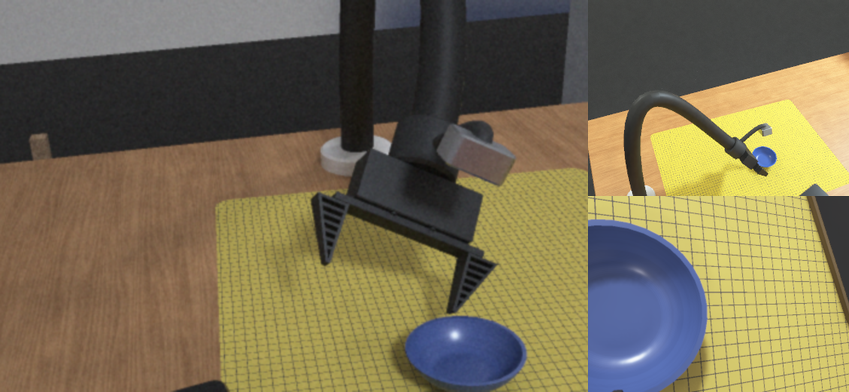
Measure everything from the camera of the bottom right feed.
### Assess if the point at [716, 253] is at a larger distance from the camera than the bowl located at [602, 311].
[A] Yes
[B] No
A

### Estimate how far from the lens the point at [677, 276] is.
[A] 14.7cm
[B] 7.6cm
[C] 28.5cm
A

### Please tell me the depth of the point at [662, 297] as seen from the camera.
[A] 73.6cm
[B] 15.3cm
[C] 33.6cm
B

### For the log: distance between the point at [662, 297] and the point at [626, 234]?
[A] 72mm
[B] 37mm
B

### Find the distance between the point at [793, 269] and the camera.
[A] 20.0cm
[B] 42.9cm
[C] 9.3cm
A

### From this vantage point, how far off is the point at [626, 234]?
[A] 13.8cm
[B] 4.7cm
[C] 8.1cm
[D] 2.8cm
A

